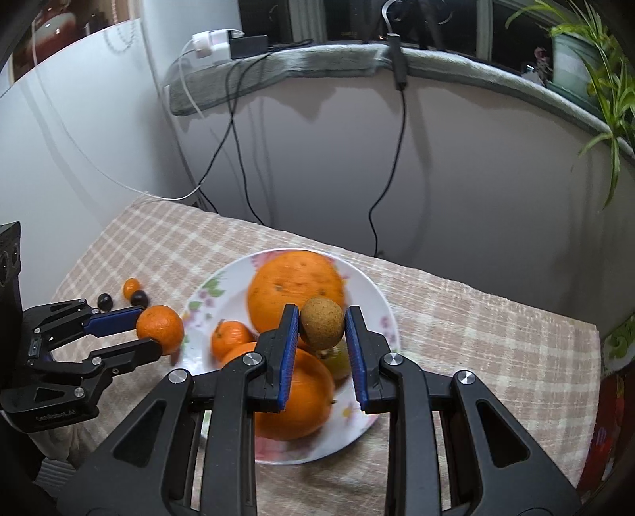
The segment joining the surface at (401, 183) and the surface at (191, 187) has a length of 50.6 cm.
Looking at the surface at (401, 183) and the surface at (230, 260), what sits nearer the lens is the surface at (230, 260).
Seen from the camera, the surface at (202, 205) lies at a depth of 58.6 cm.
The surface at (335, 444) is at a depth of 11.4 cm.
In the real scene, the surface at (335, 444) and the surface at (202, 205) are separated by 61.7 cm, point to point.
Weighing the surface at (191, 187) against the surface at (225, 171) for camera distance, the nearer is the surface at (225, 171).
The distance from the camera to the surface at (416, 262) comes out to 42.5 cm.
